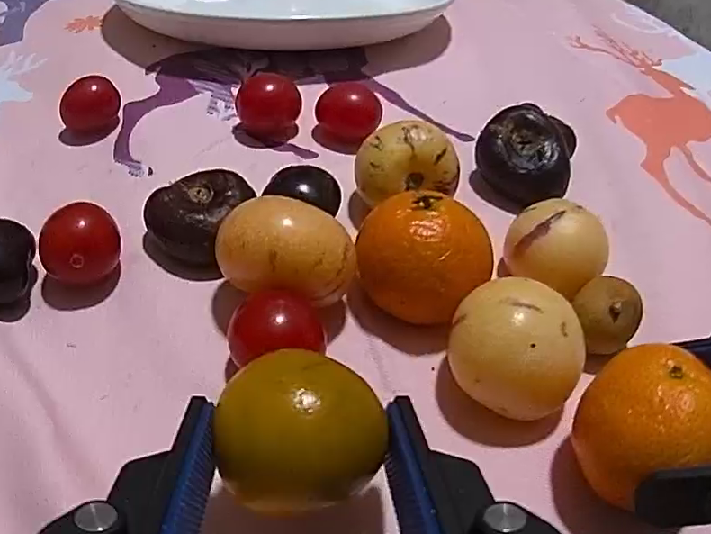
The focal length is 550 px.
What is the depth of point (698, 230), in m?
0.224
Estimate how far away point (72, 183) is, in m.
0.232
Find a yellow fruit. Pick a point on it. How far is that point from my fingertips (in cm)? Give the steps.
Where the fingertips would meet: at (297, 421), depth ≈ 13.1 cm
Yellow fruit: at (298, 425), depth ≈ 10.4 cm
Forward = object depth - fingertip depth = 10.4 - 13.1 = -2.7 cm
Right of the fingertips ≈ 0.0 cm
Down from the fingertips ≈ -0.6 cm
Straight-line distance = √(forward² + right² + down²) = √((-2.7)² + 0.0² + (-0.6)²) = 2.8 cm
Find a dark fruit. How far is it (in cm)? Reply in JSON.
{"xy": [188, 210], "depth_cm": 19.2}
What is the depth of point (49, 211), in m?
0.218
